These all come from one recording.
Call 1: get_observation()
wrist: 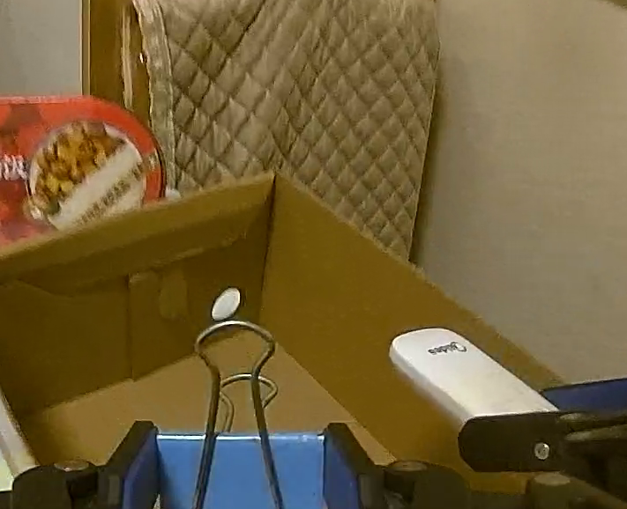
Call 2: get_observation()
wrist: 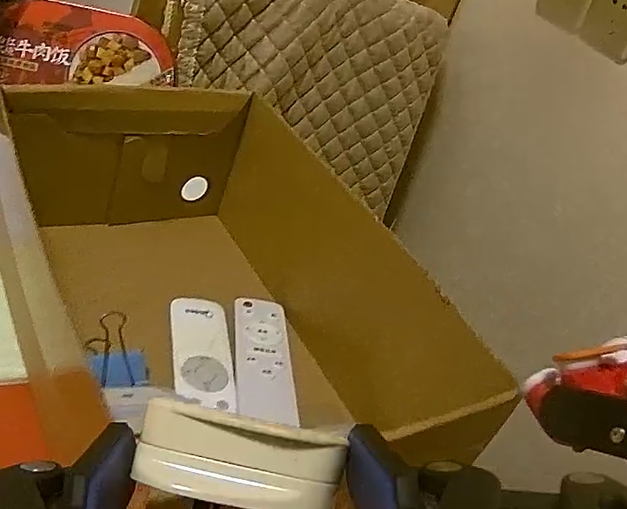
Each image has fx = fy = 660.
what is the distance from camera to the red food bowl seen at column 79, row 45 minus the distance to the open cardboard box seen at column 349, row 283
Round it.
16 cm
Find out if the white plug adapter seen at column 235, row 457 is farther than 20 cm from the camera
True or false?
false
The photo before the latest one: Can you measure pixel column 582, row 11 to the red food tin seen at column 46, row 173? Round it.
62 cm
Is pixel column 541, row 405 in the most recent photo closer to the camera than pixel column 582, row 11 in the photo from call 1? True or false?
true
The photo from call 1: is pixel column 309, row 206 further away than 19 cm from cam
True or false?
true
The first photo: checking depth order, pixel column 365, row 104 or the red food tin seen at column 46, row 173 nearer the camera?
the red food tin seen at column 46, row 173
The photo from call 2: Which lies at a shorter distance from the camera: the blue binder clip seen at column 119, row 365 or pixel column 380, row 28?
the blue binder clip seen at column 119, row 365
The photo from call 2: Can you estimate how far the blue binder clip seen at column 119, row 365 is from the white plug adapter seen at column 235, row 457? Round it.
29 cm
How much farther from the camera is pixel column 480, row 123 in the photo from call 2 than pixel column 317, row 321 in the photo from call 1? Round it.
54 cm
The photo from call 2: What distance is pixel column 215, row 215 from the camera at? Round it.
60 cm
